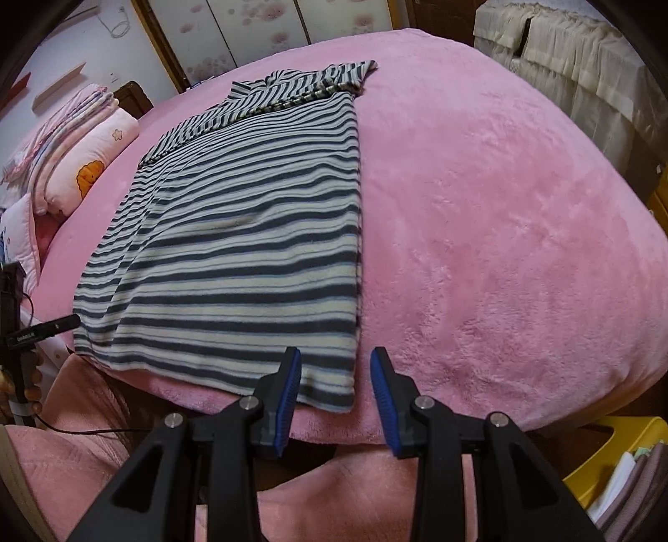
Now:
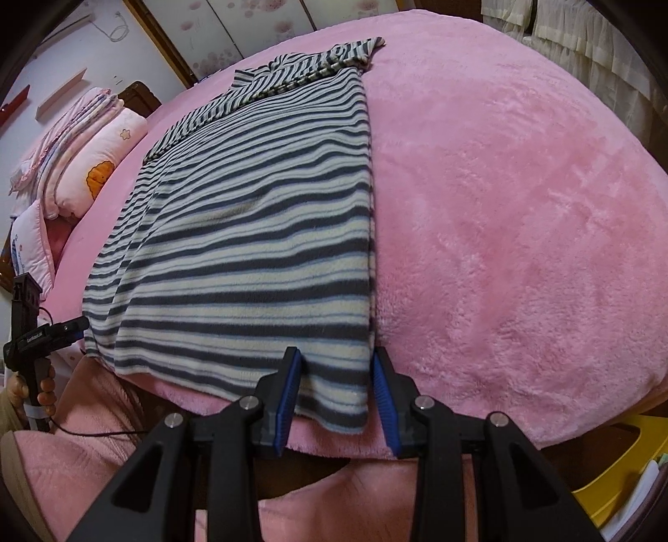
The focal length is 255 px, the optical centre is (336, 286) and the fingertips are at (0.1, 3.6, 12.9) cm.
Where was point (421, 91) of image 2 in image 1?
[407, 120]
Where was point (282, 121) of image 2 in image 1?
[279, 140]
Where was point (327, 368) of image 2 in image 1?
[321, 357]
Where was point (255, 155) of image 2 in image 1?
[255, 172]
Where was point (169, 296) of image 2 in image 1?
[173, 296]
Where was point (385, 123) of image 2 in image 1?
[373, 150]
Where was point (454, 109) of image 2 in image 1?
[436, 139]
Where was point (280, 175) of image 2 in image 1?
[280, 193]
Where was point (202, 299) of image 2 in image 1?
[207, 299]
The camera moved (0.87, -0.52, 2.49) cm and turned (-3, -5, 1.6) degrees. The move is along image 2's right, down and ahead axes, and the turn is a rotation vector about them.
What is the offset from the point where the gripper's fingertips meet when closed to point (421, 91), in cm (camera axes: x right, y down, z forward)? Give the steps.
In image 1: (407, 120)
Lens distortion: too large to triangulate
Estimated depth ≈ 16.6 cm
Right of the camera ≈ 7.5 cm
Down from the camera ≈ -17.2 cm
Offset = (right, down, depth) - fingertips = (7.5, -17.2, 16.6) - (0.1, 3.6, 12.9) = (7.4, -20.8, 3.7) cm
Is that point where the fingertips would close? no
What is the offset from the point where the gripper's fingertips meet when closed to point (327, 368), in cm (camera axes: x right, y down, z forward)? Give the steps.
In image 1: (321, 357)
Lens distortion: small
Without the rotation = (321, 357) rotated by (3, 5, -1.6) degrees = (345, 343)
Shift in y = 343 - 368 = -25 px
Pixels from centre = 343 - 286 = 57 px
Depth = (focal length × move down - pixels from centre × move ahead) / shift = (255 × (-0.52) - 57 × 2.49) / (-25) = (-132.6 - 141.93) / (-25) = -274.53 / (-25) = 11.0 cm
Right of the camera ≈ -0.4 cm
Down from the camera ≈ 3.7 cm
Offset = (right, down, depth) - fingertips = (-0.4, 3.7, 11.0) - (0.1, 3.6, 12.9) = (-0.5, 0.1, -1.9) cm
Is that point where the fingertips would close? yes
